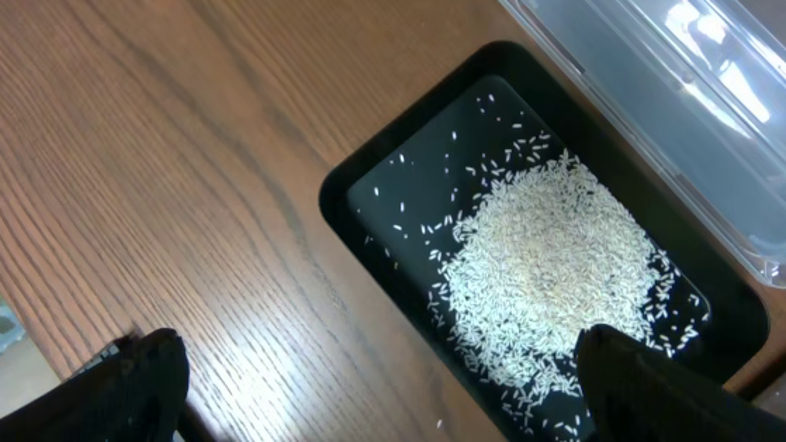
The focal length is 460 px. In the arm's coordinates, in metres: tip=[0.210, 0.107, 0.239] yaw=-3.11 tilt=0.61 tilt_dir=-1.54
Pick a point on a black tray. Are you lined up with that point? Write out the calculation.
Black tray: pixel (454, 127)
Going straight down, the gripper lands at: (376, 285)
Gap right in the image ≈ 0.060 m
Gap up in the image ≈ 0.120 m
Image right, in the arm's axes = (cos(yaw), sin(yaw)) = (cos(-3.11), sin(-3.11)) = (-1.000, -0.032)
Image up, in the arm's axes = (-sin(yaw), cos(yaw)) = (0.032, -1.000)
Move = gap right · image right + gap up · image up = 0.060 · (-1.000, -0.032) + 0.120 · (0.032, -1.000) = (-0.056, -0.122) m
New position = tip + move = (0.210, 0.107) + (-0.056, -0.122) = (0.154, -0.015) m
Length of the move = √((-0.056)² + (-0.122)²) = 0.134 m
Lined up (within 0.02 m)? 0.134 ≥ 0.02, so no
